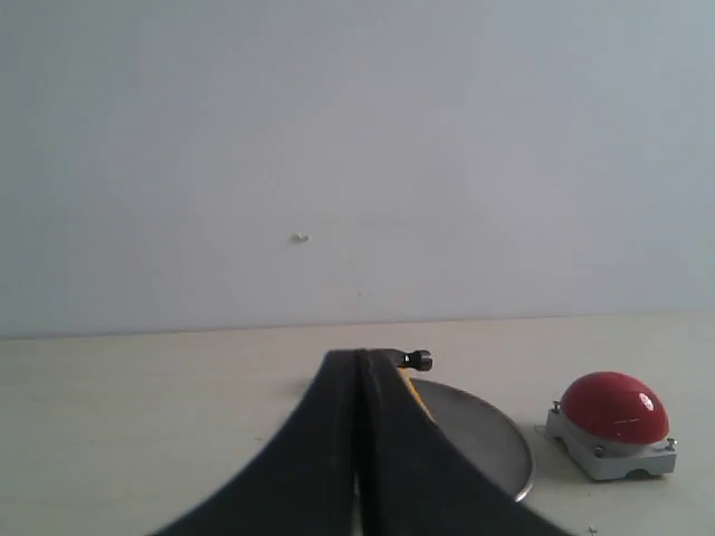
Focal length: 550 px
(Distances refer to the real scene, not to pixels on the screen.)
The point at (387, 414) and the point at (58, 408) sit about 52.6 centimeters from each other.
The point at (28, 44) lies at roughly 54.5 centimeters from the camera.
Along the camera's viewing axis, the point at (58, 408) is 51.5 centimeters out.
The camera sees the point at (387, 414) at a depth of 8.8 centimeters.
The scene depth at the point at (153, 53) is 57.8 centimeters.
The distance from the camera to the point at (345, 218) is 69.5 centimeters.
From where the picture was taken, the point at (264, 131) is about 63.3 centimeters away.
